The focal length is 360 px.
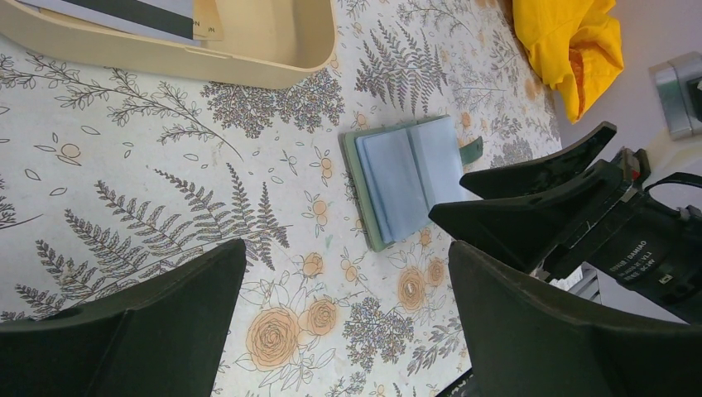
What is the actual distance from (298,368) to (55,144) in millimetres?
195

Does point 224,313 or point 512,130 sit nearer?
point 224,313

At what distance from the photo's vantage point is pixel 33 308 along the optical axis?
0.162 meters

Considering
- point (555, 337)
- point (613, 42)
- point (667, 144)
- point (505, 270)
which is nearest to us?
point (555, 337)

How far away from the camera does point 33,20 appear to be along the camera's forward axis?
0.493ft

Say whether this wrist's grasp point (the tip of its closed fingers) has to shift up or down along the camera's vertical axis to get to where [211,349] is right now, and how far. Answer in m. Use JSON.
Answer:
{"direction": "down", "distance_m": 0.029}

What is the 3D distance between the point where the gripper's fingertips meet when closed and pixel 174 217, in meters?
0.117

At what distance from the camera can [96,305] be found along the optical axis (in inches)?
3.13

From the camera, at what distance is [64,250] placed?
0.562 feet

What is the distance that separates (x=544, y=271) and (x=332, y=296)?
15.4 cm

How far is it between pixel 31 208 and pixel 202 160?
0.279 feet

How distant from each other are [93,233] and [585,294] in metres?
0.756

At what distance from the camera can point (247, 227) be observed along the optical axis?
23.5cm

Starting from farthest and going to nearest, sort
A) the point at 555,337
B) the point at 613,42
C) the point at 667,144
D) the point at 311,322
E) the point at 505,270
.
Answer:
the point at 613,42, the point at 311,322, the point at 667,144, the point at 505,270, the point at 555,337

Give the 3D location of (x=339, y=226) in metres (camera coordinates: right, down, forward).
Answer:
(-0.011, 0.019, 0.287)

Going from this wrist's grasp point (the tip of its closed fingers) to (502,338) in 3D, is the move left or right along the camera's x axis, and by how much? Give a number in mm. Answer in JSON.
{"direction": "right", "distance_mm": 43}

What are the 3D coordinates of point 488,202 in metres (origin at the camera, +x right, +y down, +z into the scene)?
(0.093, 0.000, 0.243)

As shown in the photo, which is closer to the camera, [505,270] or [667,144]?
[505,270]

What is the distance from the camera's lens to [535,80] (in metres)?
0.613

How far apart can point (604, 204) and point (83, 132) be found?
0.281 meters

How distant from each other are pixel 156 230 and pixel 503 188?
0.269 m

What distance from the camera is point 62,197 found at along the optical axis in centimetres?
17.3

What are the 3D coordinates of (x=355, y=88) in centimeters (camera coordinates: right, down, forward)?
(0.2, -10.2, 31.8)

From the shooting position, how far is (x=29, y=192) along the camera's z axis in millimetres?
165

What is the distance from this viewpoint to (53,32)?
155 mm

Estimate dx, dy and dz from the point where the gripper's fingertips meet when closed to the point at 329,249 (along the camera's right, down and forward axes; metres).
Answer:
(-0.016, 0.018, 0.128)

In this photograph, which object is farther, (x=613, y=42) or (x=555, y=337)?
(x=613, y=42)
